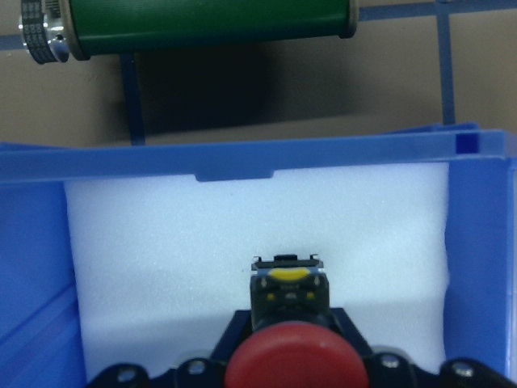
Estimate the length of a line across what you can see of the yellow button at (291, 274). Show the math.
Real span ≈ 1.7 cm
Edges: (268, 274), (308, 274)
Apparent span = 308 − 268 = 40 px
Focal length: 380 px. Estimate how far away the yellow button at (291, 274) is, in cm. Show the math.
Distance = focal length × real span / apparent span = 380 × 1.7 / 40 = 16.1 cm
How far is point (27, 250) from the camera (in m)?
0.20
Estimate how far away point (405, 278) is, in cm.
26.8
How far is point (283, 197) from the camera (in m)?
0.26
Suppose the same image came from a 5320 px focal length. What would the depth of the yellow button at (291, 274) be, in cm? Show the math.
Distance = focal length × real span / apparent span = 5320 × 1.7 / 40 = 226.1 cm
